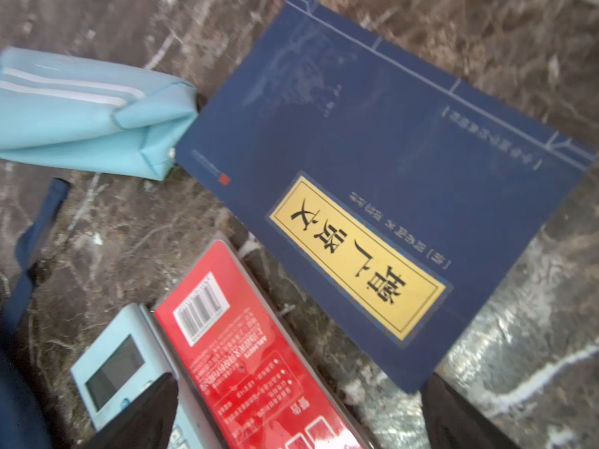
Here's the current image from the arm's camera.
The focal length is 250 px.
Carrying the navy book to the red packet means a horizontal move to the left in the frame.
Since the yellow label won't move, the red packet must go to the right in the image to meet it.
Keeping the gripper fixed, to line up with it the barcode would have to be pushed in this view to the right.
